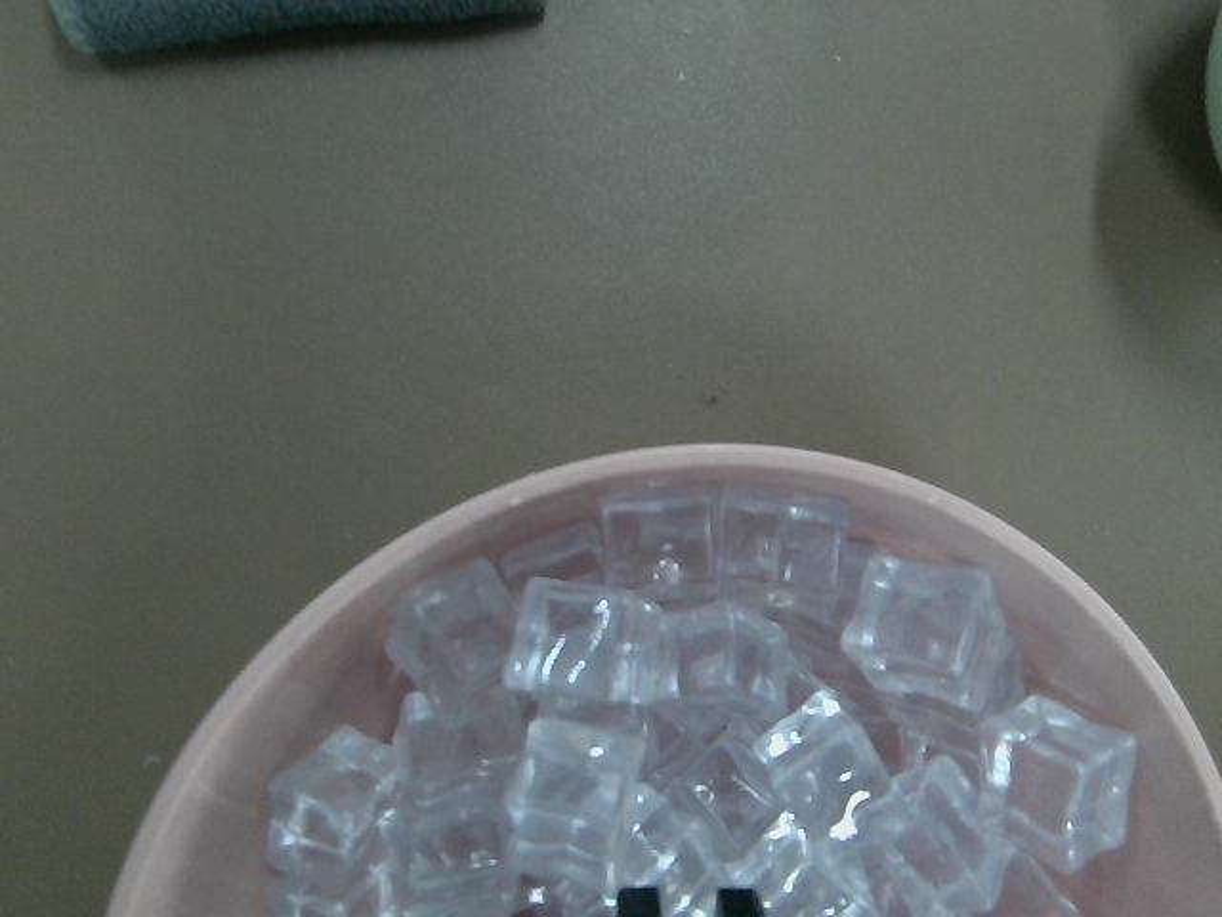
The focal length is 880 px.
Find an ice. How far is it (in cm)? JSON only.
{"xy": [1058, 768], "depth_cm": 17.1}
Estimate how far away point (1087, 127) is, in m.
0.265
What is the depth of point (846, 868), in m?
0.164
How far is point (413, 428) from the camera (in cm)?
23.7
